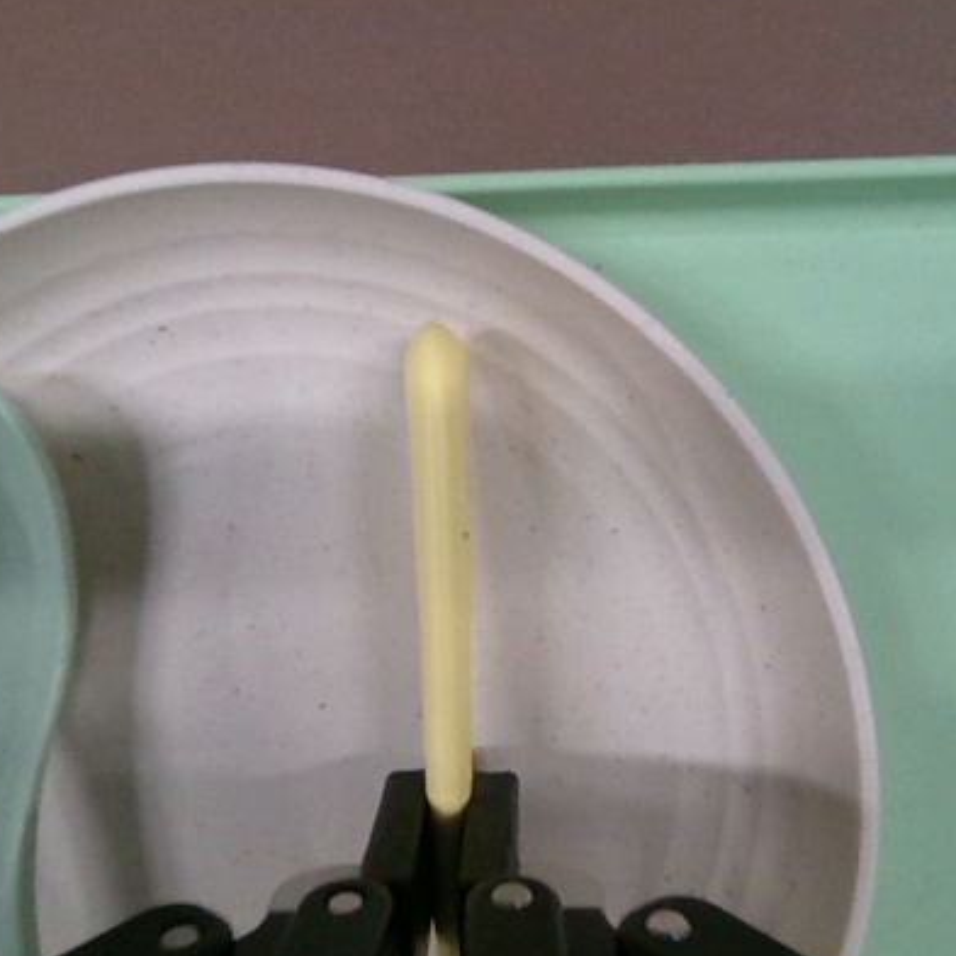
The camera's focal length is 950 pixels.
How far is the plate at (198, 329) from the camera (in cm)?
16.8
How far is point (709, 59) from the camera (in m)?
0.166
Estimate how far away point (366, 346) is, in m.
0.166
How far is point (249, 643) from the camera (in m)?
0.173
